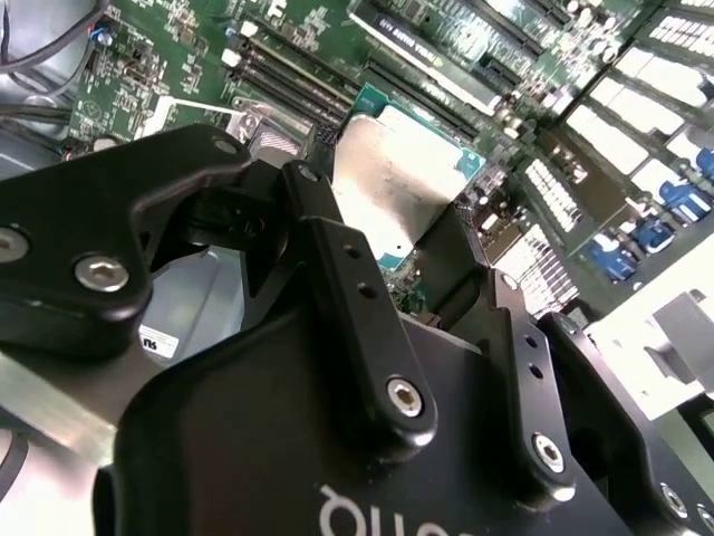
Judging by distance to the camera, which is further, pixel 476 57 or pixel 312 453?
pixel 476 57

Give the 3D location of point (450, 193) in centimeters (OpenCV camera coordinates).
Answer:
(3.3, -2.5, 15.4)

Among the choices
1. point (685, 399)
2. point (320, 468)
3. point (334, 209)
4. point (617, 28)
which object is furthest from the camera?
point (685, 399)

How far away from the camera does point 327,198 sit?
112 mm

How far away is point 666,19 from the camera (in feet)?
0.83

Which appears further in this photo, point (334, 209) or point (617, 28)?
point (617, 28)

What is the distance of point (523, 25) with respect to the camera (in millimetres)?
266

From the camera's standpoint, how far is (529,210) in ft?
1.04

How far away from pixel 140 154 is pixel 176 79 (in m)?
0.24

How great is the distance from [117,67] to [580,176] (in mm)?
297

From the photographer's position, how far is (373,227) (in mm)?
161

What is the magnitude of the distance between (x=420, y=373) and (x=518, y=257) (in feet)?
1.13

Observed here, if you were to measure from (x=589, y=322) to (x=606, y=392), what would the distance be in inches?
4.70

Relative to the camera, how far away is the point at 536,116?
0.990 ft

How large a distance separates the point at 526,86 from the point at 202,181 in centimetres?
26.2

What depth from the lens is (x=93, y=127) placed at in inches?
12.18

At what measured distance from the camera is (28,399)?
0.06 meters

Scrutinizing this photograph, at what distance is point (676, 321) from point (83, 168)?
387 mm

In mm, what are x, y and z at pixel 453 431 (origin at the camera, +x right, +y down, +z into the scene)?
(17, 29, 77)

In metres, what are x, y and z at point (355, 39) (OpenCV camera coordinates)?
(0.001, -0.142, 0.275)

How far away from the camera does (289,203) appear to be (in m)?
0.10

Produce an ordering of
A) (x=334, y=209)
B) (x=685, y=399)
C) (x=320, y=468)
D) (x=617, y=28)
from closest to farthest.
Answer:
(x=320, y=468) < (x=334, y=209) < (x=617, y=28) < (x=685, y=399)

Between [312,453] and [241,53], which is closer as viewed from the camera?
[312,453]
